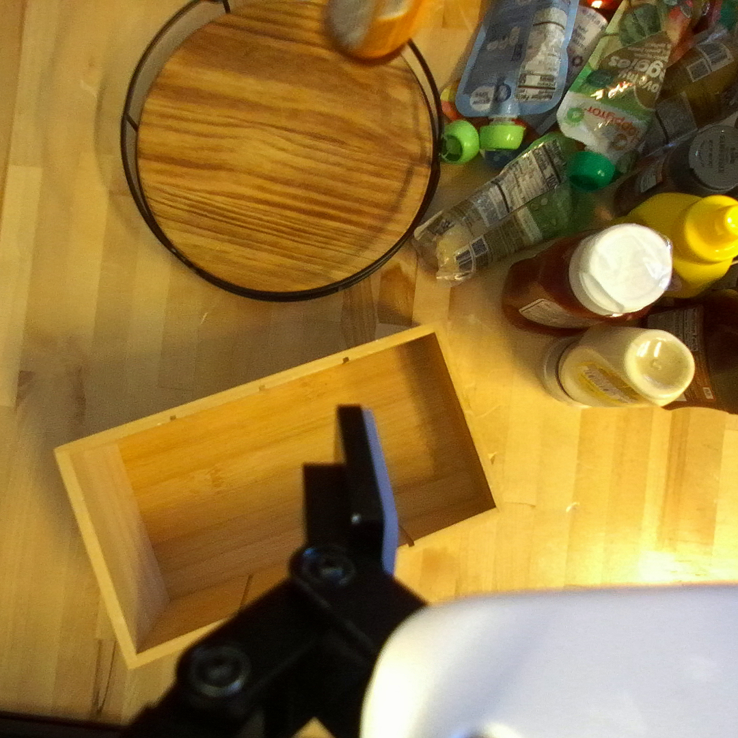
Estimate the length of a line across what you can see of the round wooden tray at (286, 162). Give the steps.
Actual size ≈ 23.1 cm
Edge pixels: (135, 149), (435, 149)
Apparent size = 435 − 135 = 300 px
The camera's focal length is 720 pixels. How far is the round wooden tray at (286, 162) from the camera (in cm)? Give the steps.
Distance = focal length × actual size / apparent size = 720 × 23.1 / 300 = 55.4 cm
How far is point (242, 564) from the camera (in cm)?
56.1
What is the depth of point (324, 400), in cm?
56.4
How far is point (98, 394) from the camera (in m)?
0.58
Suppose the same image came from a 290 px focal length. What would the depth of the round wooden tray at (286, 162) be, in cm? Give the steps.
Distance = focal length × actual size / apparent size = 290 × 23.1 / 300 = 22.3 cm
